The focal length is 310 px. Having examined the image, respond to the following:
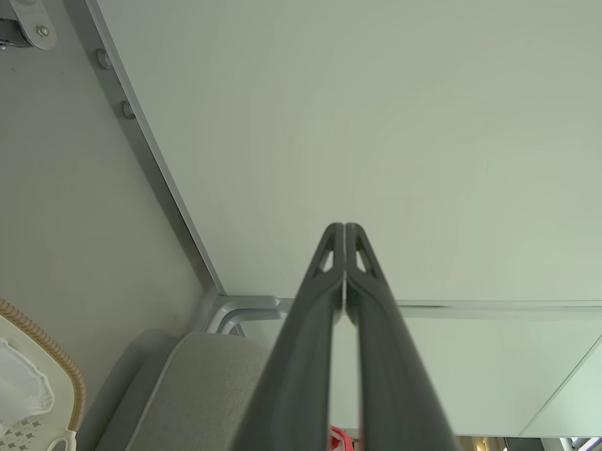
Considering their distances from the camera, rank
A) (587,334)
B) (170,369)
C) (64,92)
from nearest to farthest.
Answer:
(64,92), (170,369), (587,334)

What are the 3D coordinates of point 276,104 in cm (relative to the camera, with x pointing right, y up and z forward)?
(-4.3, 21.9, 55.0)

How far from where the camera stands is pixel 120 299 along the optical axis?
0.660 m

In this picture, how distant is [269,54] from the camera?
0.501 metres

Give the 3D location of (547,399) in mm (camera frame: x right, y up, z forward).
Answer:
(889, -637, 995)

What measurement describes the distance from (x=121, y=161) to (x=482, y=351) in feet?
3.568

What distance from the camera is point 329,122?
0.551 meters

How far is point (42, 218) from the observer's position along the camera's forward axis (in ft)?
1.665

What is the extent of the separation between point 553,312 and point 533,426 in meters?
0.755

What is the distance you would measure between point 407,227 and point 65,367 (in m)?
0.610

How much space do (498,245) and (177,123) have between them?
72.9 cm

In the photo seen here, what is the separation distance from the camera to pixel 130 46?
0.535 m

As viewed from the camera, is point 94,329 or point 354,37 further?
point 94,329

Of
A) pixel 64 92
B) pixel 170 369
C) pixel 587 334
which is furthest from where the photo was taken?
pixel 587 334

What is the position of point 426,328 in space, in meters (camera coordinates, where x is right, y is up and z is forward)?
(0.366, -0.302, 0.862)

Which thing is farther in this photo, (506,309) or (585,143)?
(506,309)

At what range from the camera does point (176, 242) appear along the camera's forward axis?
2.765 feet

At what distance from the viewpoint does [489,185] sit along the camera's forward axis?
1.837 ft

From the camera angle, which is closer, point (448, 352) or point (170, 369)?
point (170, 369)

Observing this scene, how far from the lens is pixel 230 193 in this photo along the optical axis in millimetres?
691

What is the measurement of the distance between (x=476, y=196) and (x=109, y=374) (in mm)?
808

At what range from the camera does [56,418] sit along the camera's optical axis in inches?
15.81

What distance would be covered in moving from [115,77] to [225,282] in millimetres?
547
